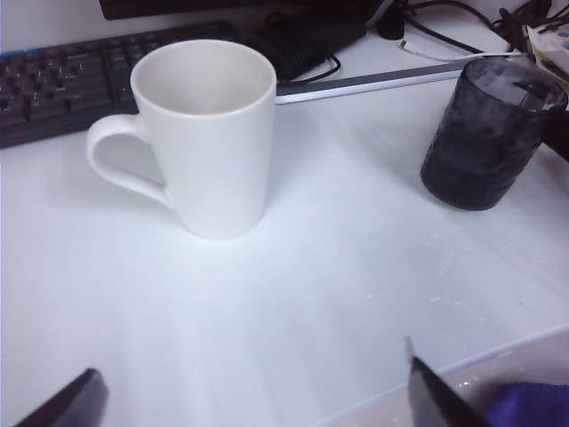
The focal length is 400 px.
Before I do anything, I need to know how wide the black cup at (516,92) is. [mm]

71

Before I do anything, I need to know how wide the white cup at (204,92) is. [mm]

100

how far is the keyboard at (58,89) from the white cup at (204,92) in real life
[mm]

190

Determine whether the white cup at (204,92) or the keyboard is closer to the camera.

white cup

